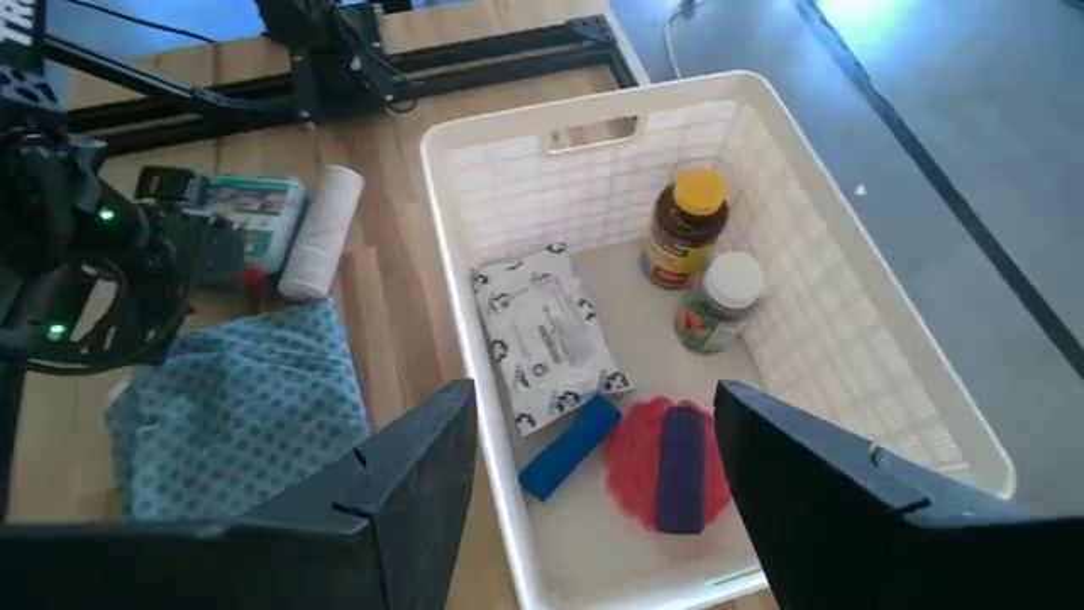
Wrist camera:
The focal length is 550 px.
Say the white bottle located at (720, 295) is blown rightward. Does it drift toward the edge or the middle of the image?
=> the edge
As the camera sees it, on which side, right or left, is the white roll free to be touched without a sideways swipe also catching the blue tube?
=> left
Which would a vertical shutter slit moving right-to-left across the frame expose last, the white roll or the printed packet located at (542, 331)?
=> the white roll
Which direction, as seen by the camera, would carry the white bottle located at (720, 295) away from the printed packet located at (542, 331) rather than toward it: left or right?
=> right
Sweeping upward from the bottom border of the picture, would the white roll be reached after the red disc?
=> yes
